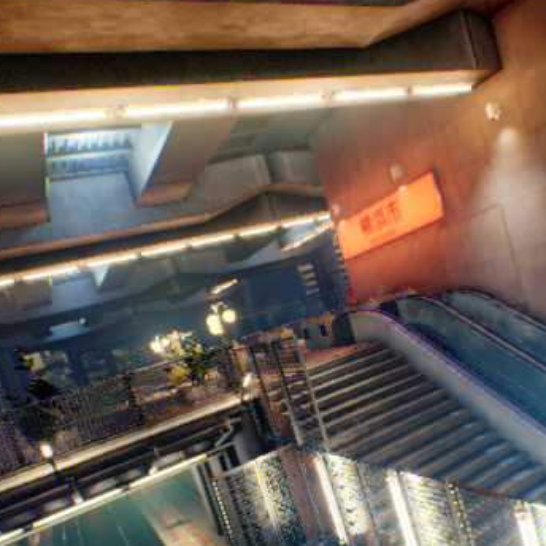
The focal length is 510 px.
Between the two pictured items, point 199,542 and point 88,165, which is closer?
point 199,542

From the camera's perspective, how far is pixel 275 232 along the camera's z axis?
127 ft

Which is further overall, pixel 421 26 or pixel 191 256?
pixel 191 256

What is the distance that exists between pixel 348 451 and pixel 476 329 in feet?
18.4

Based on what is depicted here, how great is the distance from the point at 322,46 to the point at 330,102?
1.58m

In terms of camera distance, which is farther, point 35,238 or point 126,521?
point 126,521

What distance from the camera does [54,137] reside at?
17769 millimetres

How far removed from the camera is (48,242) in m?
21.2

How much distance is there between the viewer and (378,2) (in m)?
11.1

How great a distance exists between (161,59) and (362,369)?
27.4 ft

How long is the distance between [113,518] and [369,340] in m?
24.6

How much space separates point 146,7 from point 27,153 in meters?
7.61

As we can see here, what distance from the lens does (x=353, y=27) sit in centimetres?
1156

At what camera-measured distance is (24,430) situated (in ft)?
38.1

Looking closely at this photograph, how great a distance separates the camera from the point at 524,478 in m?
9.61

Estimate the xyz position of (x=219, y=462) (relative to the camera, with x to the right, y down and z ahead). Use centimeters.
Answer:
(-174, 633, 1633)

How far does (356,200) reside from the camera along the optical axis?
21.7 meters

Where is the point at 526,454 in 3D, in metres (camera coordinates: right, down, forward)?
(5.63, 4.01, 10.20)

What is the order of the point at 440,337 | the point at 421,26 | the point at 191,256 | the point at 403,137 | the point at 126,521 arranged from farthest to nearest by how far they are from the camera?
the point at 191,256 → the point at 126,521 → the point at 403,137 → the point at 440,337 → the point at 421,26

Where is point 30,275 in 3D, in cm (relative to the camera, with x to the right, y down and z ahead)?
(-992, 35, 2282)

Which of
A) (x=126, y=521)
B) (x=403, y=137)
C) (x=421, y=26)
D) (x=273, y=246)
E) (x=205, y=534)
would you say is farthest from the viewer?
(x=273, y=246)

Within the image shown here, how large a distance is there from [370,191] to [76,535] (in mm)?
25928

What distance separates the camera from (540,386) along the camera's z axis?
39.1 ft
